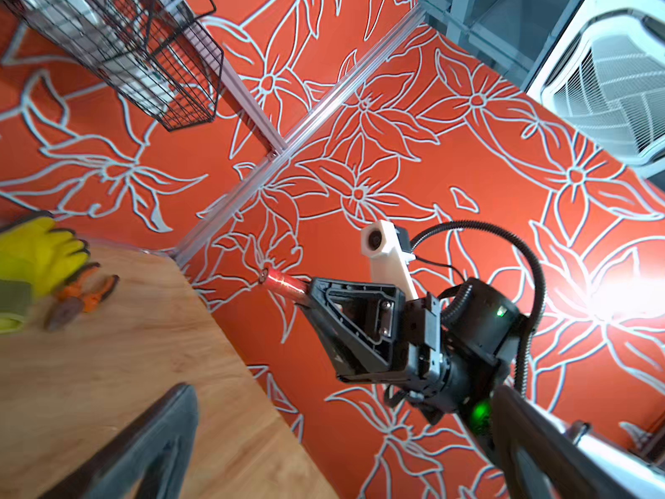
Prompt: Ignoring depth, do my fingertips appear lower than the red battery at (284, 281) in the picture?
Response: yes

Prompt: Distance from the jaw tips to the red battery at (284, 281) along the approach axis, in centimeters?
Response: 11.5

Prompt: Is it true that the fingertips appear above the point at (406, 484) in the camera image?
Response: yes

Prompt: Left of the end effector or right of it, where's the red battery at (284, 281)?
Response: left

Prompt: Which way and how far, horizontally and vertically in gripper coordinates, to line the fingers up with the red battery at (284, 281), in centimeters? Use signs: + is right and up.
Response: [-5.0, -3.5]

